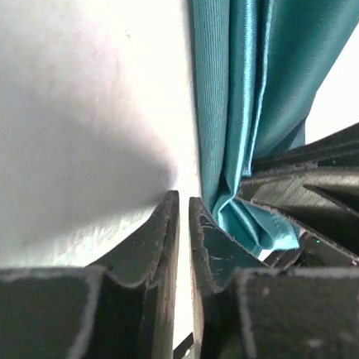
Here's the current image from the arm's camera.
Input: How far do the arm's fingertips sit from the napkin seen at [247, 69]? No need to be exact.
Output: Roughly 6 cm
